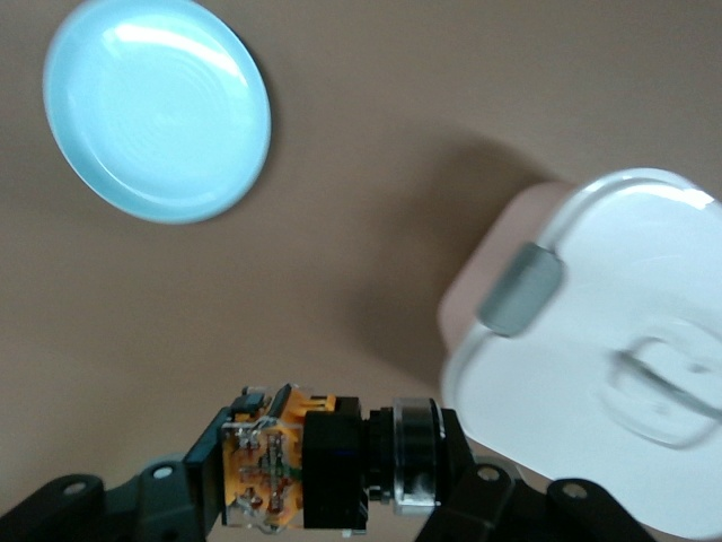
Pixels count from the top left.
Q: Camera distance of the orange switch at (x=305, y=469)?
A: 4.9 inches
Q: Estimate the distance between the camera and the surface at (x=248, y=230).
A: 16.8 inches
Q: Give me the range from the camera to the surface at (x=254, y=122).
A: 15.1 inches
Q: i need the depth for the surface at (x=601, y=280)
A: 11.8 inches
Q: Out of the surface at (x=561, y=225) and the surface at (x=77, y=104), which is closer in?
A: The surface at (x=561, y=225)
Q: What distance separates the surface at (x=181, y=59) from the camera?
A: 14.5 inches
Q: If I'm looking through this camera, how far away is the surface at (x=491, y=473)?
A: 4.4 inches
Q: The surface at (x=254, y=122) and the orange switch at (x=305, y=469): distance?
A: 13.0 inches
